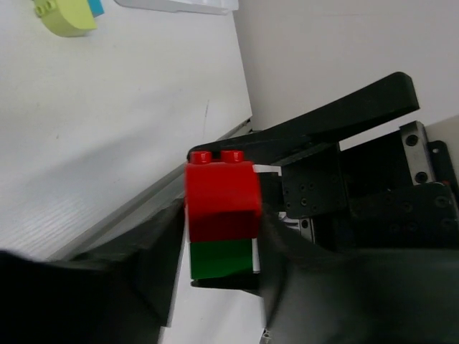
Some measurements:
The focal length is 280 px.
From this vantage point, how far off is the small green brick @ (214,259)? 128 mm
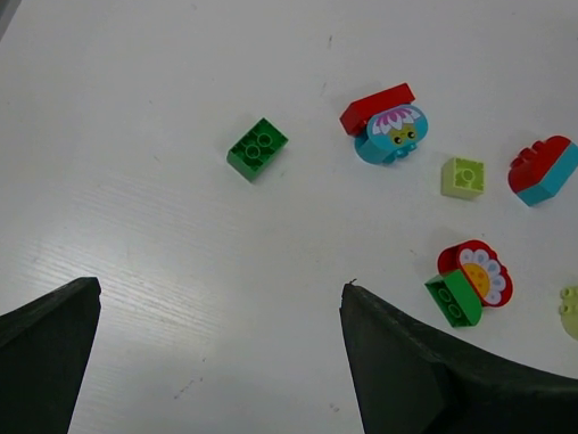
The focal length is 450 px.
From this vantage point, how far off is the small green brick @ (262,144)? 404 mm
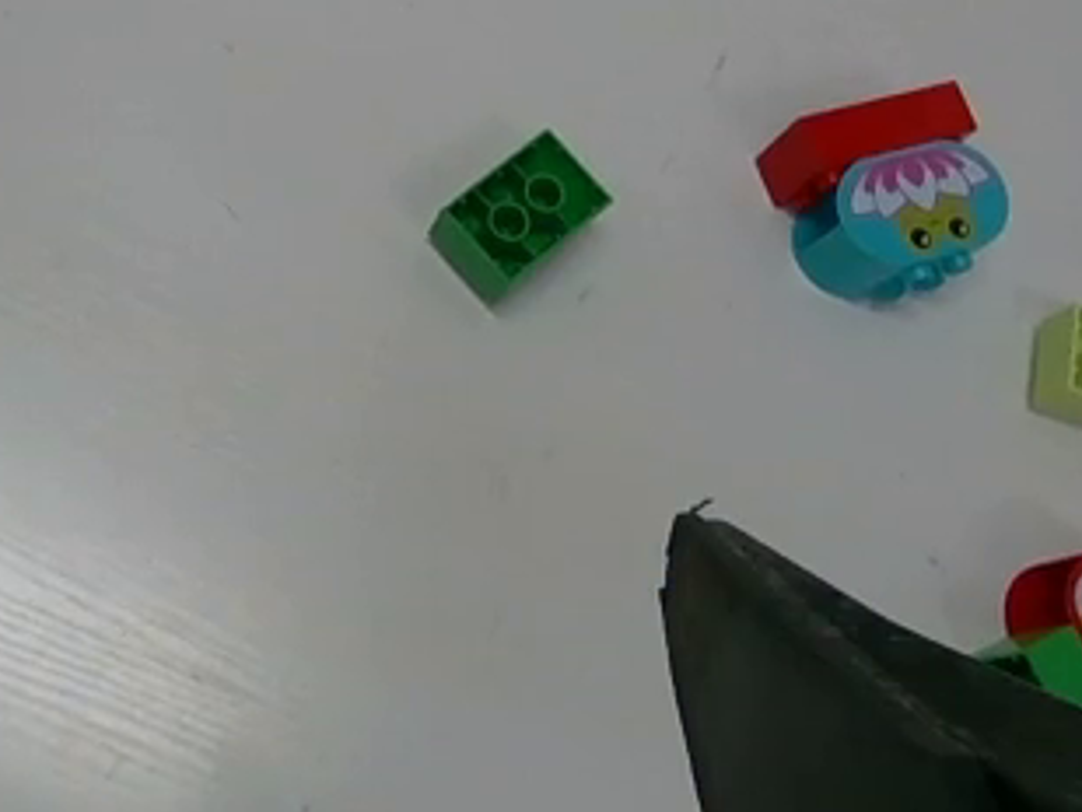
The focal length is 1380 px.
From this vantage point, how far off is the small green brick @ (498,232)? 430 mm
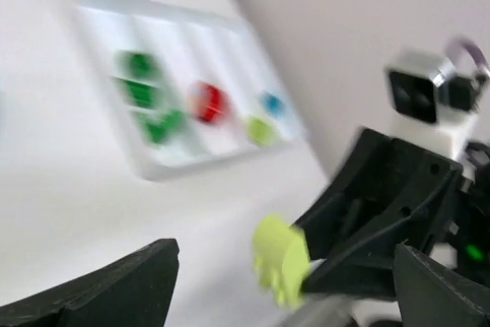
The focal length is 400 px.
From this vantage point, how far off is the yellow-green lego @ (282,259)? 211 mm
